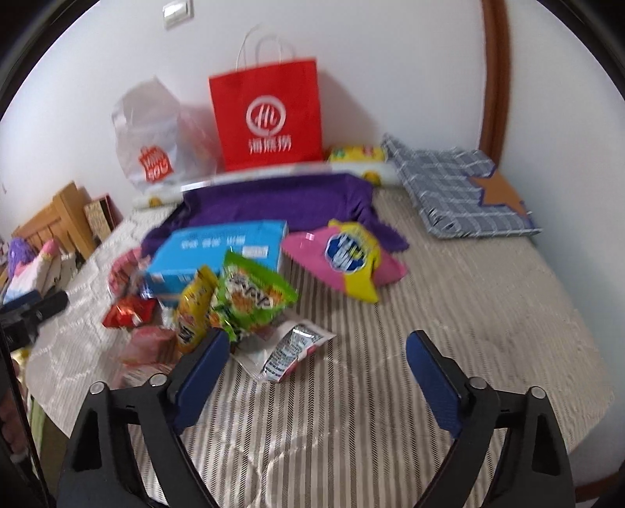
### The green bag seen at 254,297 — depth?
7.2 inches

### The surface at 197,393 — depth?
2.8 inches

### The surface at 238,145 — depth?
18.3 inches

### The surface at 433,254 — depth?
11.6 inches

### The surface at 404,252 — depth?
11.9 inches

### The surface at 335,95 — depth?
18.6 inches

